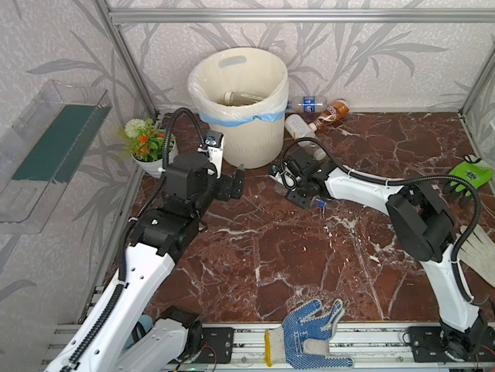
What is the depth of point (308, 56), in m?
1.110
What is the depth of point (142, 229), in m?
0.507
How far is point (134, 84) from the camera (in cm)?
113.8
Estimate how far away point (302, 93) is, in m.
1.229
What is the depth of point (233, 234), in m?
0.930
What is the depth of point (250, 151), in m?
0.993
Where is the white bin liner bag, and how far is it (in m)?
(227, 87), 1.071 m
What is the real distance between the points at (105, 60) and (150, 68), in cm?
15.9
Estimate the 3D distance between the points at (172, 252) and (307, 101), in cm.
80.7
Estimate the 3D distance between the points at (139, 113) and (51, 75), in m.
0.433
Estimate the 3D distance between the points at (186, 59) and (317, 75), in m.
0.451
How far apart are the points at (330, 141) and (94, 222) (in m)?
0.767
